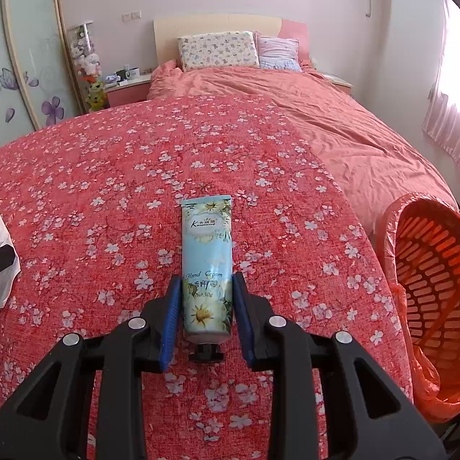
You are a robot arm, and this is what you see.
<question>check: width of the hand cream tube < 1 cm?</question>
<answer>no</answer>
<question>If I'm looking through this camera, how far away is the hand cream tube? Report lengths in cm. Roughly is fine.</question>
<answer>About 13 cm.</answer>
